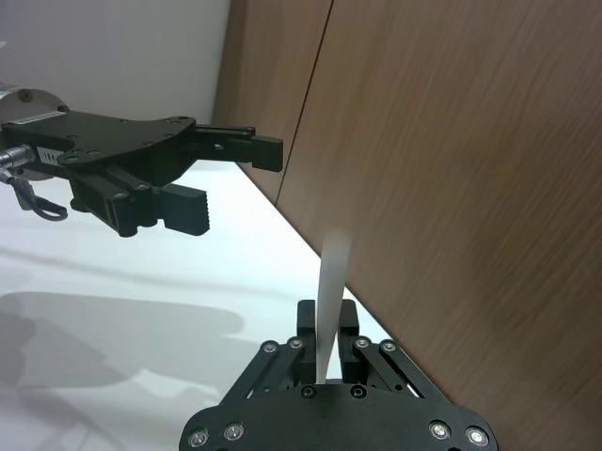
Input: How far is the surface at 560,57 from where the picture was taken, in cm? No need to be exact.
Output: 31 cm
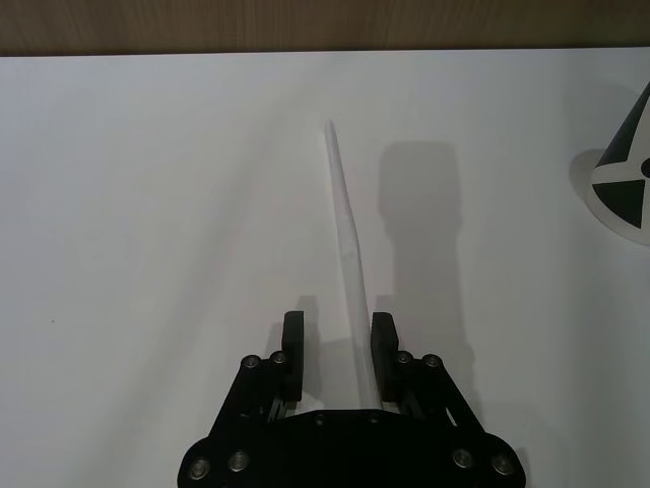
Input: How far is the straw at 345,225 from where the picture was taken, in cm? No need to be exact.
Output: 23 cm
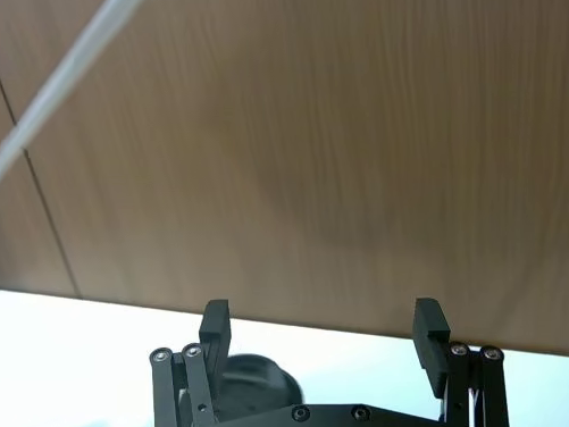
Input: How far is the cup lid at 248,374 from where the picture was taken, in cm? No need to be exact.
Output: 30 cm
